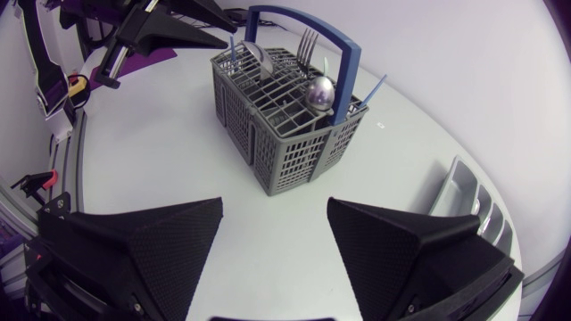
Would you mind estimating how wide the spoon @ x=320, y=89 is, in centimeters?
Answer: 2.9 cm
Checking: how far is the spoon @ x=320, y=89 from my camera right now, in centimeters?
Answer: 18.5 cm
